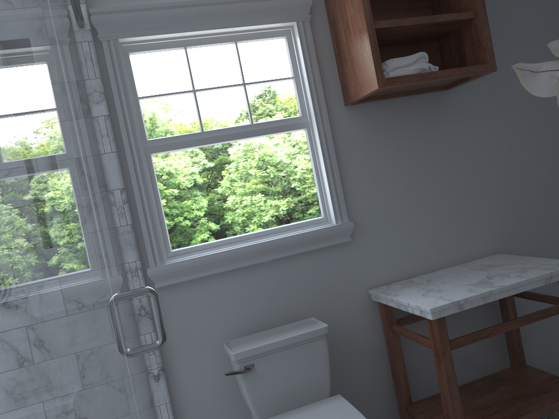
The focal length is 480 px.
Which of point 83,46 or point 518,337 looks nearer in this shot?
point 83,46

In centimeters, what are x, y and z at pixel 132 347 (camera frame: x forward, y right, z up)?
(114, -35, -33)

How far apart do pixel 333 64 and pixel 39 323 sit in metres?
1.77

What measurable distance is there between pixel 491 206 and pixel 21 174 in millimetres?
2347

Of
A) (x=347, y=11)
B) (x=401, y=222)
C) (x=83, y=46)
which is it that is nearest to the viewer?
(x=83, y=46)

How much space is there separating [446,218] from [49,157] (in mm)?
1969

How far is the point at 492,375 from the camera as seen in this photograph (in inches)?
101

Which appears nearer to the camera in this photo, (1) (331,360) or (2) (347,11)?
(2) (347,11)

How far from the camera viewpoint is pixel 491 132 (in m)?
2.73

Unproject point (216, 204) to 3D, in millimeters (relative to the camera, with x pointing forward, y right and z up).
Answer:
(14541, -1894, 139)

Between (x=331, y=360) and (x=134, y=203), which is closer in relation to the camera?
(x=134, y=203)

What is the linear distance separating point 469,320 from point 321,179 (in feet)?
3.76

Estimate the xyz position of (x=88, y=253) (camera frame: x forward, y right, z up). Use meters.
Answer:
(1.28, -0.51, -0.12)

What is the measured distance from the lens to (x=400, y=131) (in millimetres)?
2560

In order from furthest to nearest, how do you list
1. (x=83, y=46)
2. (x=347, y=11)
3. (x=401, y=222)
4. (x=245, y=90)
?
1. (x=401, y=222)
2. (x=245, y=90)
3. (x=347, y=11)
4. (x=83, y=46)

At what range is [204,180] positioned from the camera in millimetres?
14620

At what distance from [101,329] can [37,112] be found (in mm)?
919

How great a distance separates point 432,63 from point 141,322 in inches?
77.5

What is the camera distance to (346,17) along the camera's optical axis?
2.27 meters

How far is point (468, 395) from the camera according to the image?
241 cm

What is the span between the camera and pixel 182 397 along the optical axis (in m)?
2.21

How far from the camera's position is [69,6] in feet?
5.72

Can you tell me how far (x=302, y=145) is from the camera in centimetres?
1492
